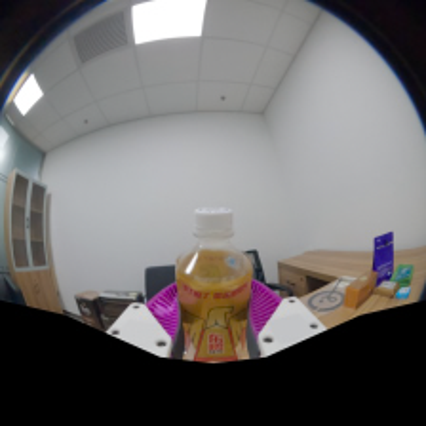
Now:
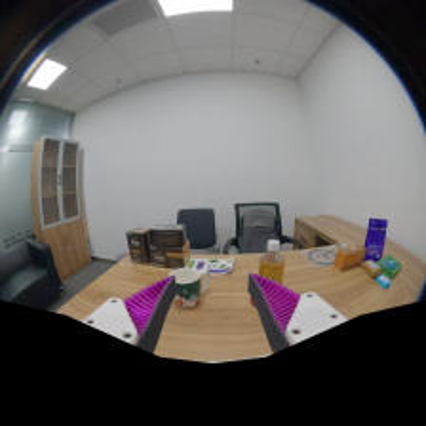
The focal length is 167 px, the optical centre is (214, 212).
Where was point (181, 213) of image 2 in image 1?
[149, 271]
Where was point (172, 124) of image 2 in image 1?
[135, 172]
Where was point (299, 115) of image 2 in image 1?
[268, 151]
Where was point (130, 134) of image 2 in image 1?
[94, 182]
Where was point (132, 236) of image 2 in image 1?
[81, 302]
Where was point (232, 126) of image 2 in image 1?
[199, 171]
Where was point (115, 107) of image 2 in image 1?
[81, 151]
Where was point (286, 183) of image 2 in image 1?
[261, 227]
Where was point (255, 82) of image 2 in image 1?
[221, 122]
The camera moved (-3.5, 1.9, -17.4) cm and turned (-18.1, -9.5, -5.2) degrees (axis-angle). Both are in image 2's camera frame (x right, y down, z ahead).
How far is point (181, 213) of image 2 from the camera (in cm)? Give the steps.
Same point in image 1: (149, 271)
Lens distortion: too large to triangulate
Depth by eye ~ 163.1 cm
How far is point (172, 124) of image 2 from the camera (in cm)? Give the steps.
Same point in image 1: (135, 172)
Lens distortion: too large to triangulate
Depth by eye ~ 167.3 cm
